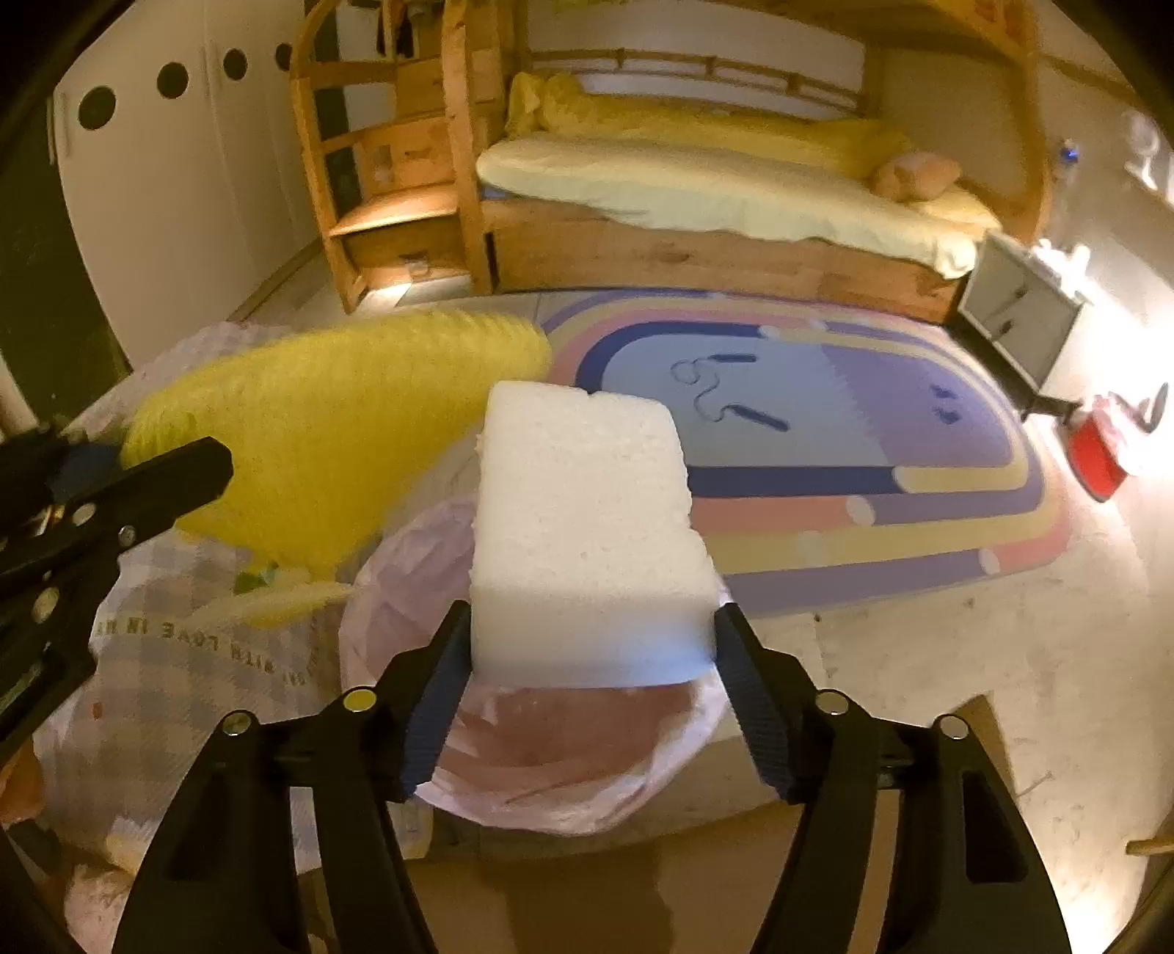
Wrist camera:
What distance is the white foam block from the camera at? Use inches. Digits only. 4.6
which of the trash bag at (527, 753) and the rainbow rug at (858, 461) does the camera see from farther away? rainbow rug
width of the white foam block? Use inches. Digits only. 2.6
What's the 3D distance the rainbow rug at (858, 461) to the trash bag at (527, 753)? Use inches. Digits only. 29.5
